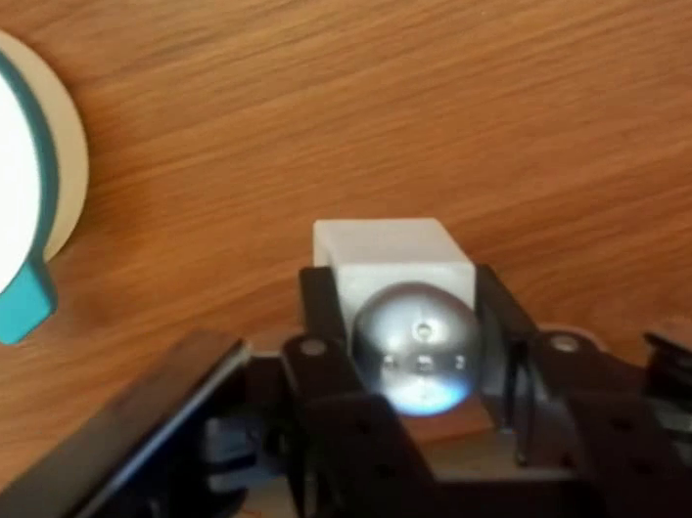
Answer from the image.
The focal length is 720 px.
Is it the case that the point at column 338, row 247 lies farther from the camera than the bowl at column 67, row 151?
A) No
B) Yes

A

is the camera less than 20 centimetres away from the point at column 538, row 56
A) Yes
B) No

B

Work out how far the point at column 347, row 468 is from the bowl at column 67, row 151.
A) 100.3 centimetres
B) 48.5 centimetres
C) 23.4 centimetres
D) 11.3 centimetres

C

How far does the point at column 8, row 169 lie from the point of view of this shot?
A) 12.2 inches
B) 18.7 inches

A

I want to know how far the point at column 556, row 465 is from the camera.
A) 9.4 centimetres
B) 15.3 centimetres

A

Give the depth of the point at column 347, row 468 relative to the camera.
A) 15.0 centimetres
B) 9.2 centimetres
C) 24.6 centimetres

B

